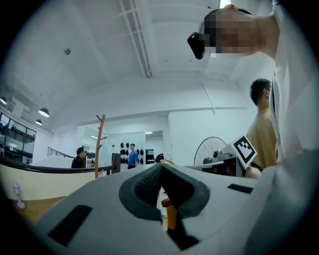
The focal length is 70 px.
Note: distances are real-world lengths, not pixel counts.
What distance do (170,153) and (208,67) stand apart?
283.4 centimetres

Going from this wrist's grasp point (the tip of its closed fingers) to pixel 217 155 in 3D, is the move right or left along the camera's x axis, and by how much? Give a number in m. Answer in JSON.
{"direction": "right", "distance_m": 0.148}

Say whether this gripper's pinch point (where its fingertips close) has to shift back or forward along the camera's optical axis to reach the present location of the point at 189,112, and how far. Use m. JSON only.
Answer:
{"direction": "forward", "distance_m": 1.485}

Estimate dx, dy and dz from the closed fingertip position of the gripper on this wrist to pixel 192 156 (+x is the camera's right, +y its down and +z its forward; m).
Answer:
(0.610, 0.533, 1.199)

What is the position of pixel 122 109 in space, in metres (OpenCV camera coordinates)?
(-0.953, -0.426, 1.790)

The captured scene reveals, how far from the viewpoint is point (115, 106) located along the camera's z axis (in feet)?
6.13

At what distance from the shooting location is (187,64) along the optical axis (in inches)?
67.02

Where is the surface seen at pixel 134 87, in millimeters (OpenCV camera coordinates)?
(-764, -1161, 2025)

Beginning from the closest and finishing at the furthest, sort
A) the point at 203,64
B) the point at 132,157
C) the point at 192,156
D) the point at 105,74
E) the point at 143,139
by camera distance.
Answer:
the point at 192,156 < the point at 203,64 < the point at 105,74 < the point at 132,157 < the point at 143,139

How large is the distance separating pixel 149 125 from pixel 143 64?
102.84 inches

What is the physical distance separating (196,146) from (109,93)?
2900 mm

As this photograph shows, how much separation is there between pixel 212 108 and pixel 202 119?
404 millimetres

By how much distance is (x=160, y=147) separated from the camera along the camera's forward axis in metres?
4.22

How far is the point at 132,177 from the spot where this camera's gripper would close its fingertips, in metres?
0.06

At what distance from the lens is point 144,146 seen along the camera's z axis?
3.41 metres

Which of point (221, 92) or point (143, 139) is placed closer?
point (221, 92)

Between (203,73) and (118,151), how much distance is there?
4.64m

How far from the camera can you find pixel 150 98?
70.95 inches

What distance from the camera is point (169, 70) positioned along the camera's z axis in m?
1.92

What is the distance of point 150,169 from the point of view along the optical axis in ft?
0.31

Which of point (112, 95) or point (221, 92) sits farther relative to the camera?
point (112, 95)

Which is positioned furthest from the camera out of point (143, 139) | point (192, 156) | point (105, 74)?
point (143, 139)

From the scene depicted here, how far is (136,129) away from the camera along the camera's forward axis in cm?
370.1

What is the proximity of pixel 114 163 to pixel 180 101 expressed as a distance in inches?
80.23

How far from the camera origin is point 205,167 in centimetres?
12.4

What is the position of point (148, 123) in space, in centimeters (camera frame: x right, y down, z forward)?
(-56.8, -13.3, 373.6)

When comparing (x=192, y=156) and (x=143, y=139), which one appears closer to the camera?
(x=192, y=156)
